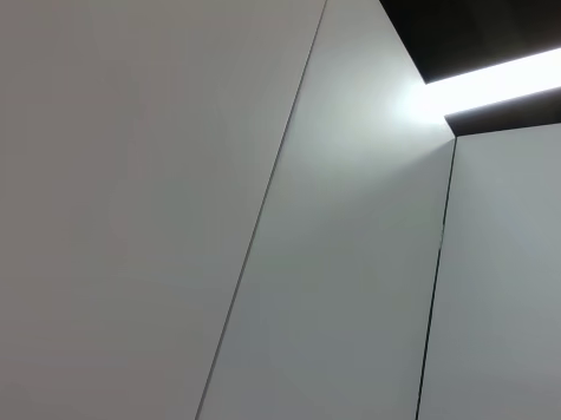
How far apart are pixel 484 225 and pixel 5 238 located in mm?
876

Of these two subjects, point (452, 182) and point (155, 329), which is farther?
point (452, 182)

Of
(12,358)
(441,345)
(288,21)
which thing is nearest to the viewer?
(12,358)

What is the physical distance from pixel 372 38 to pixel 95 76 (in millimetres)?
549

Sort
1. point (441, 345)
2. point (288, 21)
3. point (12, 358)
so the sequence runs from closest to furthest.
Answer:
point (12, 358) < point (288, 21) < point (441, 345)

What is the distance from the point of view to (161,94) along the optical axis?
0.614m

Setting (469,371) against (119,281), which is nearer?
(119,281)

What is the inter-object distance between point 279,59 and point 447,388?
1.829 feet

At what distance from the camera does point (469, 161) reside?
1287 mm

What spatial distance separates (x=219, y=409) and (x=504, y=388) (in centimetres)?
51.4

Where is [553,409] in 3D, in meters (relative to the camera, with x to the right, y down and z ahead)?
(0.355, 0.262, 0.941)

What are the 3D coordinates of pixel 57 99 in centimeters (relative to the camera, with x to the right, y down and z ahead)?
(-16.0, -7.9, 52.1)

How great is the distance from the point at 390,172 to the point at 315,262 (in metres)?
0.265

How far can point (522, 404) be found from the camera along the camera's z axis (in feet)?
3.181

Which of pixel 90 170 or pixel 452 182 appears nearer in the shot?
pixel 90 170

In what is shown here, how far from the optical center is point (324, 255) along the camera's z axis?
839 millimetres

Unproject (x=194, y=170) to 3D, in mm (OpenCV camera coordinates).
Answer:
(-77, -35, 642)

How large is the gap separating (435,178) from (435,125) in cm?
9.1

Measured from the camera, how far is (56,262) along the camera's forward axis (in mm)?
503

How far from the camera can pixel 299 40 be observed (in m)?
0.829

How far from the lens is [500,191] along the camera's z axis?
3.948ft

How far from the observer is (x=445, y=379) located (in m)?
1.063

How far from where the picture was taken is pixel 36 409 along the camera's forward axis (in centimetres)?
47.7
